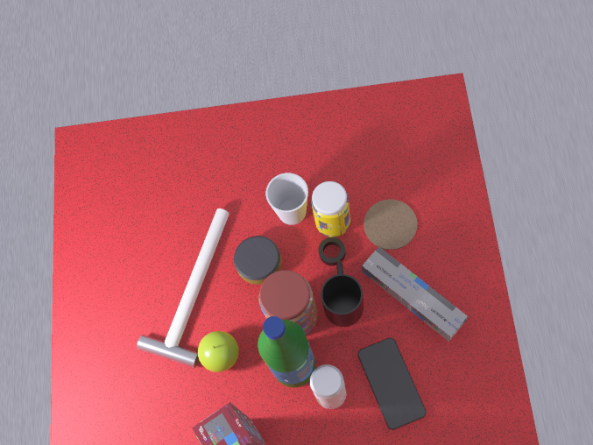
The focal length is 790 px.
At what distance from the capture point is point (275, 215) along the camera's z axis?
58.44 inches

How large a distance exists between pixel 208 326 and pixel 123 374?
0.172 meters

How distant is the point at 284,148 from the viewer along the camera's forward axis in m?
1.532

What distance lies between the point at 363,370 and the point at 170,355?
1.115ft

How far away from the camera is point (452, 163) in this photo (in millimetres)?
1487

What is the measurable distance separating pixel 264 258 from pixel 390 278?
0.227m

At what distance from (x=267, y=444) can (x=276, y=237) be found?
14.67 inches

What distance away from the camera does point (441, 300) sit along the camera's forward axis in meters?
1.358

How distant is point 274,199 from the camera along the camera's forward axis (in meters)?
1.445

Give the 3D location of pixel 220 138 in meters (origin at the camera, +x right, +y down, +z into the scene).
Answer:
(-0.150, -0.165, 1.553)

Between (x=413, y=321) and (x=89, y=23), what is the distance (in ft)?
6.225

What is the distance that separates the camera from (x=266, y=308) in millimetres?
1275

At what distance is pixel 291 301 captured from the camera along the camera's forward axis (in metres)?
1.275

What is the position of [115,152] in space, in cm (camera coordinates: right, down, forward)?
(-36.0, -13.8, 156.4)

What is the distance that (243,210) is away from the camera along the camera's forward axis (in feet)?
4.901

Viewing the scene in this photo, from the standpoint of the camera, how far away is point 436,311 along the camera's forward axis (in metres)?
1.351

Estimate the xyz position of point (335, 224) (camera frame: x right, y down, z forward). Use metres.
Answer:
(0.068, 0.004, 1.392)

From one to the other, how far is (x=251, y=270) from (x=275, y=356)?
0.885 feet
